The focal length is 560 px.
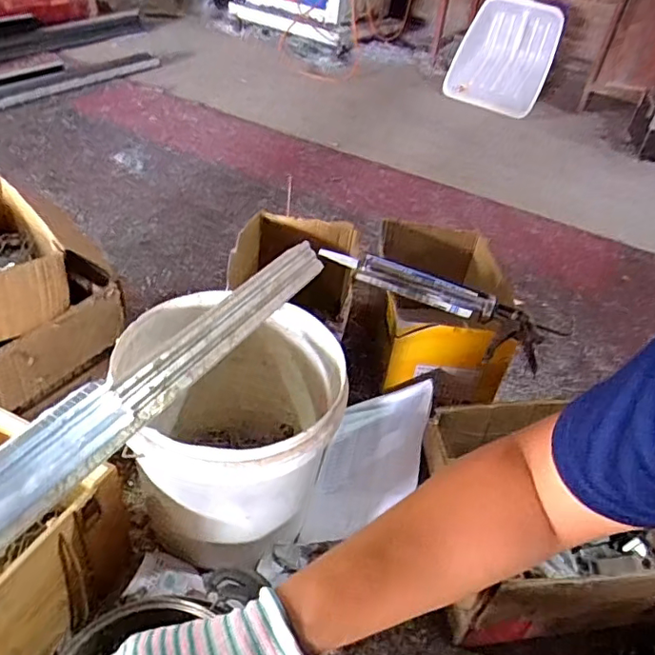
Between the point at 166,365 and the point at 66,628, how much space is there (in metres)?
0.38

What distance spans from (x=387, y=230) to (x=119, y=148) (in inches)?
49.00

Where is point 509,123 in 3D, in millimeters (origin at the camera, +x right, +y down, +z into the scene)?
(857, -960, 2639)

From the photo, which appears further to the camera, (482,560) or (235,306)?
(235,306)

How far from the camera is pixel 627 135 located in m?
2.42

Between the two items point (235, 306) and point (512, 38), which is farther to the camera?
point (512, 38)

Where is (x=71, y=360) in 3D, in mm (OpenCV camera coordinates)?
(-453, 58, 994)

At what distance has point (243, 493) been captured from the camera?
67.4 centimetres

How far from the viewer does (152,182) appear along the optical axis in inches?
73.20

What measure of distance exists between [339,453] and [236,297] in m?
0.41

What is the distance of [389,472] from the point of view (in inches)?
34.71

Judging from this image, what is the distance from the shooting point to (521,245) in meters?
1.69

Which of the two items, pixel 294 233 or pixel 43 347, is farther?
pixel 294 233

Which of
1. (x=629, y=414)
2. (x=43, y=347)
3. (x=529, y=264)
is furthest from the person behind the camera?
(x=529, y=264)

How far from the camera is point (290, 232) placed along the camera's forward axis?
1175mm

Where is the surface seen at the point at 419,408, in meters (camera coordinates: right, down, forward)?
(0.157, 0.139, 0.957)

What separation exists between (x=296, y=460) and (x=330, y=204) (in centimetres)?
128.7

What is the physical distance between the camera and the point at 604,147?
2389 millimetres

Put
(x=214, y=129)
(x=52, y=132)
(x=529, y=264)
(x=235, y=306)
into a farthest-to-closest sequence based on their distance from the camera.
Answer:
(x=214, y=129) → (x=52, y=132) → (x=529, y=264) → (x=235, y=306)

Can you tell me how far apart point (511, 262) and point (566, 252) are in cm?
20.5

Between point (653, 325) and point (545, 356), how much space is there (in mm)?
404

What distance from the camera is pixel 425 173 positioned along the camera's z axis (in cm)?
209.2

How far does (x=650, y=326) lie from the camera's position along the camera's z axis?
1.47 meters
